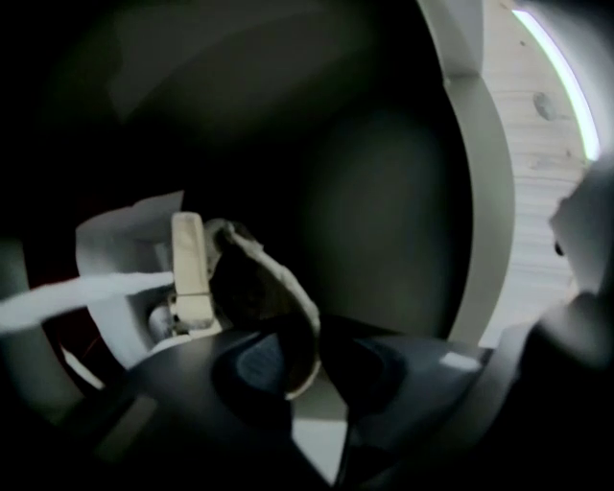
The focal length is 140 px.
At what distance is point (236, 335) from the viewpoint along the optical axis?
63 millimetres

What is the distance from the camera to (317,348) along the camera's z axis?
94 mm

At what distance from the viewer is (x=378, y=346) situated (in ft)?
0.172

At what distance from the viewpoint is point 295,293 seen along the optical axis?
92mm

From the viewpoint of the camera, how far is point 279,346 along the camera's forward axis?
77mm

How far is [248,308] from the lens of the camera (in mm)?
124

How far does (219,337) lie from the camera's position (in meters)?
0.059
